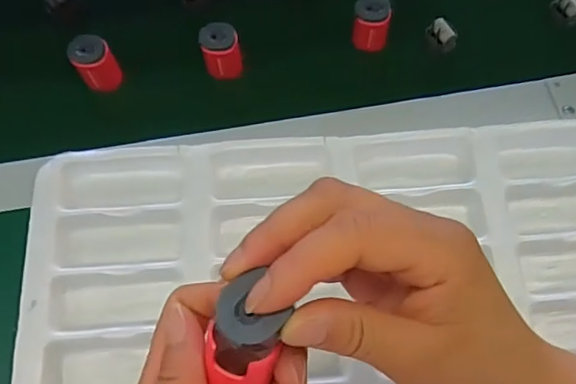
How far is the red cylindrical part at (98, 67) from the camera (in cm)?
44.0
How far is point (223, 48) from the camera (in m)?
0.430
